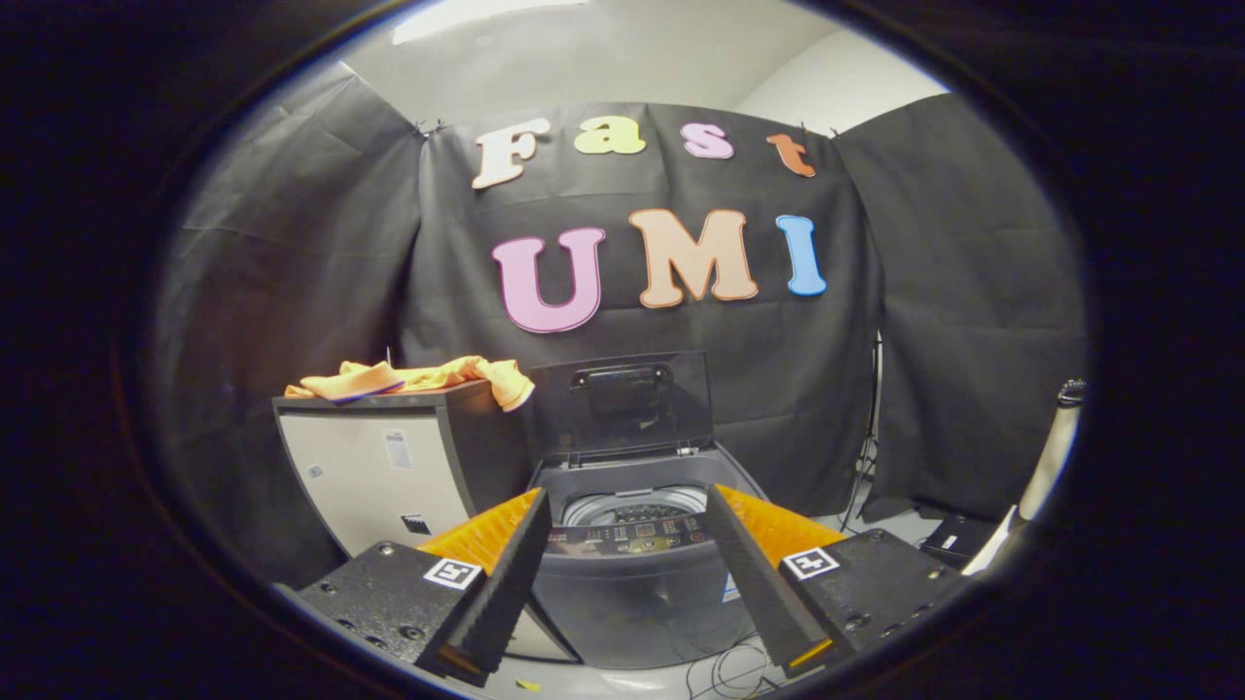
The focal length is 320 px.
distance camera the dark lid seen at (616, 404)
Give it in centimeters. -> Around 59.9cm.
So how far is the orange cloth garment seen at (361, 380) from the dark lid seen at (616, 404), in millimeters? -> About 440mm apart.
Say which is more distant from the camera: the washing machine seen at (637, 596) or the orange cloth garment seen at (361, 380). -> That would be the washing machine.
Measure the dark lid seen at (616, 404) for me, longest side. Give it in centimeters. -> close to 34.8cm
